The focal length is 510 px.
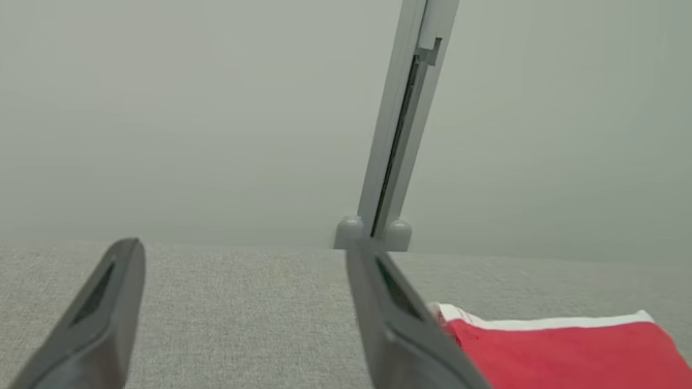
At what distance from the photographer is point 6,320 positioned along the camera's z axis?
0.27m

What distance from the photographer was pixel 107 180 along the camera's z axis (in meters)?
0.66

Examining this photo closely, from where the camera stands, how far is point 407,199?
0.79 metres

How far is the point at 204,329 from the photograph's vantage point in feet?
0.98

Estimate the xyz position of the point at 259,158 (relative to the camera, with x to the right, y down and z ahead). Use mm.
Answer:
(-120, -50, 703)

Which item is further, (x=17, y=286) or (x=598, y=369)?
(x=17, y=286)

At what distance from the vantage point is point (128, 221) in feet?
2.28

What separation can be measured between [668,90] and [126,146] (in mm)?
761

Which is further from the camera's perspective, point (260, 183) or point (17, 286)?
point (260, 183)

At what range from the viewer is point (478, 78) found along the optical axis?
28.63 inches

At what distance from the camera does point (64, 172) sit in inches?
25.32

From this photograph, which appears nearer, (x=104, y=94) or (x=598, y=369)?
(x=598, y=369)

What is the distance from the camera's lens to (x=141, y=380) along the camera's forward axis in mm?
250

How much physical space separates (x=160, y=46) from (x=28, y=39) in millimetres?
160

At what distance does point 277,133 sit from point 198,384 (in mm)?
476

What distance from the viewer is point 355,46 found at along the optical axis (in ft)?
2.20

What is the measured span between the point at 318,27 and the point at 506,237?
44.9 cm

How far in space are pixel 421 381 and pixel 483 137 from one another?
2.371 feet

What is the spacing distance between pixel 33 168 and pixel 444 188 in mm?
586

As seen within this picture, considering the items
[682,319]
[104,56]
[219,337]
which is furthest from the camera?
[104,56]

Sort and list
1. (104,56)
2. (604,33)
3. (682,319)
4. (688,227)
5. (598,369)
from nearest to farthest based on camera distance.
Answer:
(598,369), (682,319), (104,56), (604,33), (688,227)

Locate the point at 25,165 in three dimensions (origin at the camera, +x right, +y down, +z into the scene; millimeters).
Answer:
(-429, -42, 626)

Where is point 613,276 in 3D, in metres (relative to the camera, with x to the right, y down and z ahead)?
(0.231, 0.073, 0.481)
